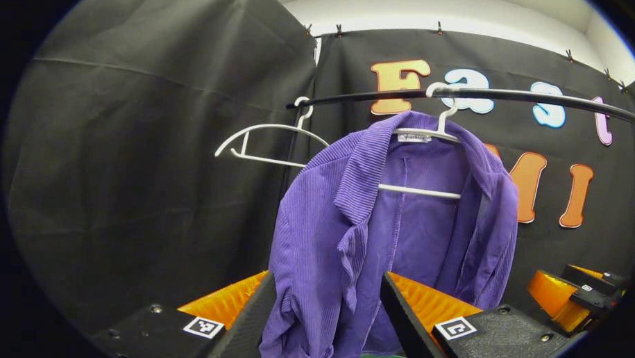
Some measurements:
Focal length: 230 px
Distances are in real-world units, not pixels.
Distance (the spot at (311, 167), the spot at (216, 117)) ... 23.3 centimetres
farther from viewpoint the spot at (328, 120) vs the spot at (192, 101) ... the spot at (328, 120)
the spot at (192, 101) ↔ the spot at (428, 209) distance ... 31.6 centimetres
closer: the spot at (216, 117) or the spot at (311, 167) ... the spot at (311, 167)
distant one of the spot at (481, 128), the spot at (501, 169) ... the spot at (481, 128)
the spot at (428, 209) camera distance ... 16.1 centimetres
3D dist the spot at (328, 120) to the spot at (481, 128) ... 36.2 centimetres
